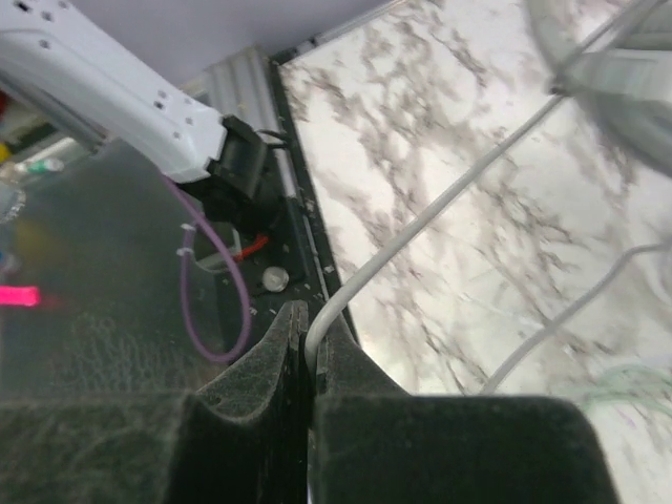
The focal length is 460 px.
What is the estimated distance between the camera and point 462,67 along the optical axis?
54.1 cm

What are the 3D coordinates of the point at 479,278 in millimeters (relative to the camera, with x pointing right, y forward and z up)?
(139, 444, -26)

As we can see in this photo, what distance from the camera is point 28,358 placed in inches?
23.95

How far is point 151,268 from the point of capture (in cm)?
58.9

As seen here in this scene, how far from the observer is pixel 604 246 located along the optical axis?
41.5 cm

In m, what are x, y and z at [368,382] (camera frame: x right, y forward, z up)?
(0.006, 0.082, -0.024)

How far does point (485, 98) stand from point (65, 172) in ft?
2.11

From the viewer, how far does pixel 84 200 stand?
0.69 m

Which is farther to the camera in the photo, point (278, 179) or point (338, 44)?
point (338, 44)

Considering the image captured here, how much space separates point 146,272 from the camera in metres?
0.59

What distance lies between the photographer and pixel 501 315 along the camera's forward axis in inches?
16.69

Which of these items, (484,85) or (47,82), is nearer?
(47,82)

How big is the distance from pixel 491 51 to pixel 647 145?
0.37 m

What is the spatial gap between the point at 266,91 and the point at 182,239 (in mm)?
237

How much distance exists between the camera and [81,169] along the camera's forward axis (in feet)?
2.35

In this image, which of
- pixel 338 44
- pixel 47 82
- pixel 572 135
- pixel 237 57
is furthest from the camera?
pixel 237 57

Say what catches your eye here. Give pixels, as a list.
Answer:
- thin pale cord (432,210)

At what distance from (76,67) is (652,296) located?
487mm
